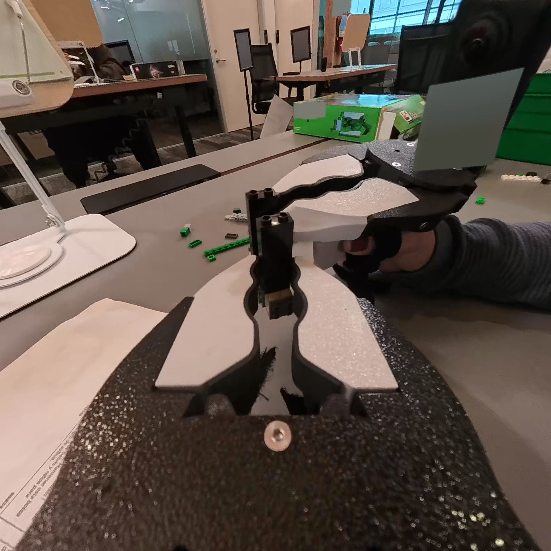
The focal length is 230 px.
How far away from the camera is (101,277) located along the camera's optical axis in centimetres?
26.6

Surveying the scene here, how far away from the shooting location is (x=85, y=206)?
41.2 cm

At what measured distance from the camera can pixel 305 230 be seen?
4.88 inches

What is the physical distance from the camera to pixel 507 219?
304 mm

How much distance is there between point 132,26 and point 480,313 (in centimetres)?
420.3

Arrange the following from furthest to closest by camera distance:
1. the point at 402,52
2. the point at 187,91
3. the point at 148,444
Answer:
the point at 402,52
the point at 187,91
the point at 148,444

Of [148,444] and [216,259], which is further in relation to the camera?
[216,259]

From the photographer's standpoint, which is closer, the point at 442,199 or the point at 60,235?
the point at 442,199

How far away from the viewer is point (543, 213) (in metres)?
0.308

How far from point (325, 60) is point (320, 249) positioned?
3.115 meters

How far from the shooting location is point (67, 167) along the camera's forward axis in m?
1.623

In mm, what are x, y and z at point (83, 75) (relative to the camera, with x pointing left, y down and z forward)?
(1075, -1123, 1297)

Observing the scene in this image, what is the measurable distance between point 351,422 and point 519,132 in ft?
2.072

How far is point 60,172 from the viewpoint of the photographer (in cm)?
286.3

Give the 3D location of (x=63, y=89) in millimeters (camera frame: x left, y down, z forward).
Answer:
(247, -217, 269)

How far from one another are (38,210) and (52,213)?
149 mm

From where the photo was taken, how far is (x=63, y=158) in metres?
1.546
